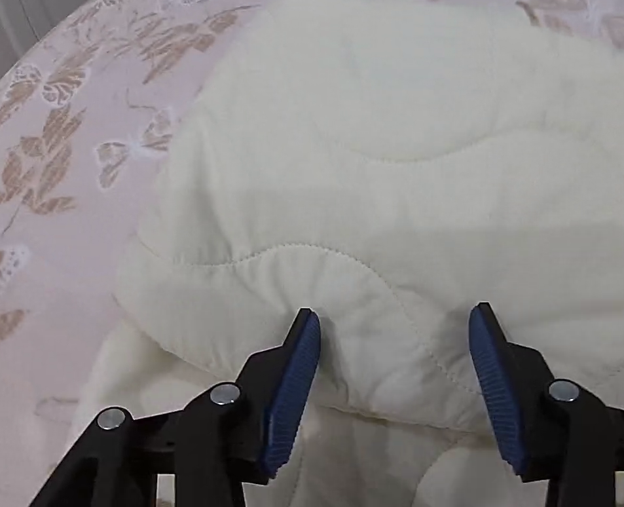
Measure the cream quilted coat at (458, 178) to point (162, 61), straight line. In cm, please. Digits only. 27.6
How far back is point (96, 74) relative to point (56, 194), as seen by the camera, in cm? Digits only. 7.4
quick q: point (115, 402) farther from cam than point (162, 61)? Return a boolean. False
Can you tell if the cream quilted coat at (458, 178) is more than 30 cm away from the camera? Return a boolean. False
